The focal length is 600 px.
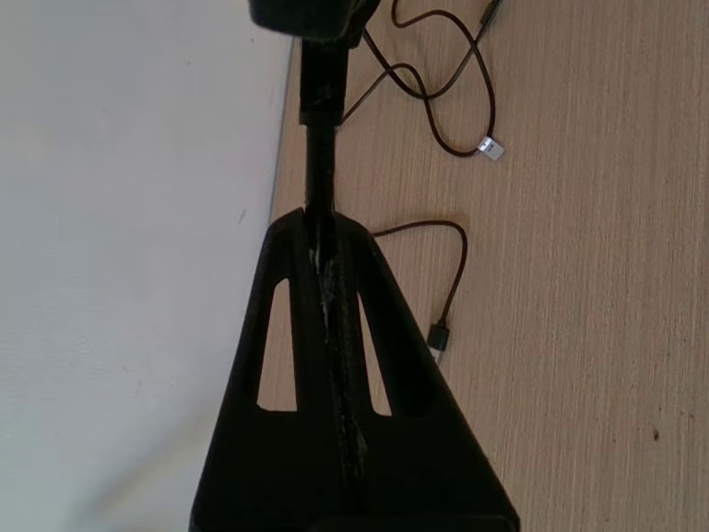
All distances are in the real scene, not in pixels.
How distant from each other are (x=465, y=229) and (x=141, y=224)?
0.815 ft

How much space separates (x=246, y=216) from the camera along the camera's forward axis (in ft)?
1.824

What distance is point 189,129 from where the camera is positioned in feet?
1.641

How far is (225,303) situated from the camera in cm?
53.7

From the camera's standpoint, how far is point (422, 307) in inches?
18.20

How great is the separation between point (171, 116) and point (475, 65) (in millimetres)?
244

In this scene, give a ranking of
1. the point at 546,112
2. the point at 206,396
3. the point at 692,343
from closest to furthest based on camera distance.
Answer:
the point at 692,343 < the point at 546,112 < the point at 206,396

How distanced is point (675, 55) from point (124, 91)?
37.5 centimetres

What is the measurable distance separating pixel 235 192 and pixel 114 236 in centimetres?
13.2

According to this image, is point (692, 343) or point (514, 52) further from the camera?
point (514, 52)

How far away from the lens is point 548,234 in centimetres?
41.6

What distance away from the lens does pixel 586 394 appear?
15.20 inches

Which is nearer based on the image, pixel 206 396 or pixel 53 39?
pixel 53 39

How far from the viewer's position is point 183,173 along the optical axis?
1.625 ft

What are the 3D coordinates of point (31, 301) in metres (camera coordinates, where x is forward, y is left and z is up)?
(0.392, 0.225, -0.025)

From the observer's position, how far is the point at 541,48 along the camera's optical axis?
0.442 m

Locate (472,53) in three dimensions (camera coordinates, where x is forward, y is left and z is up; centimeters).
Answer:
(45.6, -8.4, 15.7)

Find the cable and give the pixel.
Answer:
(463, 242)
